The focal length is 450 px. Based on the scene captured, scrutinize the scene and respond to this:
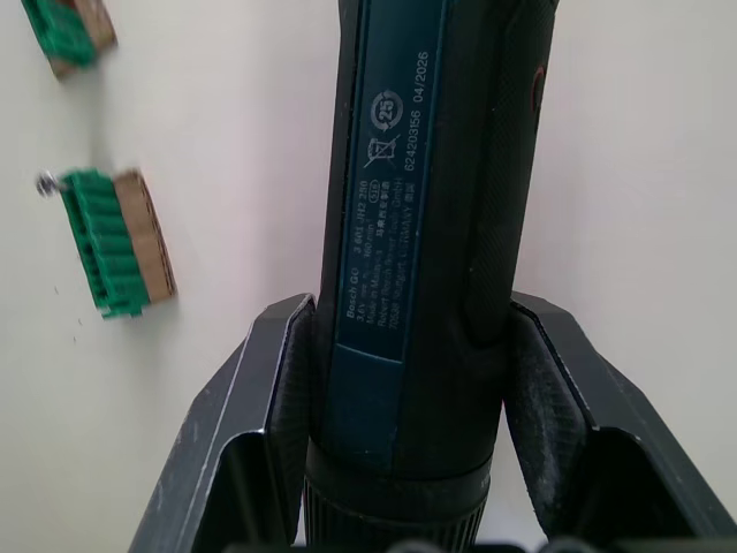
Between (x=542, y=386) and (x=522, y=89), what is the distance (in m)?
0.05

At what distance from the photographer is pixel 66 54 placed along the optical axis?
0.14m

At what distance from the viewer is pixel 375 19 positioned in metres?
0.07

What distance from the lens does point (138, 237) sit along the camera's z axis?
0.14 m

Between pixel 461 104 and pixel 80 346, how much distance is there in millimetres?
148

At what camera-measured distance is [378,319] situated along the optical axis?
0.238 ft

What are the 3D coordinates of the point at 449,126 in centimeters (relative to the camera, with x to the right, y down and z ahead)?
(1.2, -2.2, 6.6)

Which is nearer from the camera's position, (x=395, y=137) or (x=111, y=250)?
(x=395, y=137)

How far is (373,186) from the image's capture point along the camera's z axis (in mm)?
69

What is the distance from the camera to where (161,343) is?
5.54 inches

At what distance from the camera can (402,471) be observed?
0.08m

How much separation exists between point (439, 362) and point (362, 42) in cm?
5.1

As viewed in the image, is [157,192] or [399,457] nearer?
[399,457]

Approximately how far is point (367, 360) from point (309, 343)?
1.5cm

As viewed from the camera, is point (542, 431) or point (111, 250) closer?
point (542, 431)

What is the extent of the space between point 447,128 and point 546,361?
3.8 cm

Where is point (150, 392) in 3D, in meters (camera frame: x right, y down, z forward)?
(-0.070, 0.038, 0.144)

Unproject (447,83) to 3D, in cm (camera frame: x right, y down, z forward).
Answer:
(1.1, -2.7, 6.5)

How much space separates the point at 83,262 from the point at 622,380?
5.45 inches

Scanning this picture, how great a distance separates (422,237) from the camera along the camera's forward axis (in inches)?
2.70

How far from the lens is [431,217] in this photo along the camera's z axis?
2.68 inches
